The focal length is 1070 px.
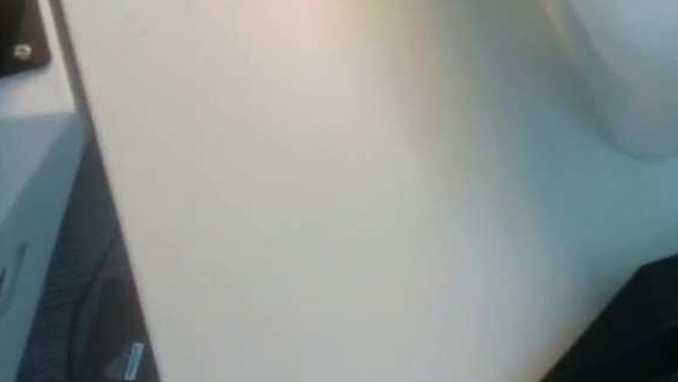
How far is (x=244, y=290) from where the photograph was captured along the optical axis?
0.45 meters

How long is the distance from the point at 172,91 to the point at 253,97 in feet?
0.12

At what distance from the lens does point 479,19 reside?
49.2 centimetres

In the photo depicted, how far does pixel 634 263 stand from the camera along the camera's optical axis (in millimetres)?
433

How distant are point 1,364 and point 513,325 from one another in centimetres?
22.6

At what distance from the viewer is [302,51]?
0.50 meters

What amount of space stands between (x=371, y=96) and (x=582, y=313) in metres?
0.14

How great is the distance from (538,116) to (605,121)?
33 mm

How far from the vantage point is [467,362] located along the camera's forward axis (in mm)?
425

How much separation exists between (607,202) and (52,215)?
0.24 m

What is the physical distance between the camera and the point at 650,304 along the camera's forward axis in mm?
393

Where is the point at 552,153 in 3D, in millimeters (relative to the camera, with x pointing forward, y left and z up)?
(458, -92, 16)

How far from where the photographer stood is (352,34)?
497 mm

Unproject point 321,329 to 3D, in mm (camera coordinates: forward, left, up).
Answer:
(439, 7, -56)

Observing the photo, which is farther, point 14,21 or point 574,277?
point 14,21

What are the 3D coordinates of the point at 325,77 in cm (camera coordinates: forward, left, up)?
(48.9, 0.6, 5.1)

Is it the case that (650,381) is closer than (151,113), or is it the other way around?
(650,381)

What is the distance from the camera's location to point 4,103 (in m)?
0.49

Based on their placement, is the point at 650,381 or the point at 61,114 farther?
the point at 61,114

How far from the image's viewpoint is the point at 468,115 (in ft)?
1.55

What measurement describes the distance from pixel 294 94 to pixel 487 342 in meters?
0.14
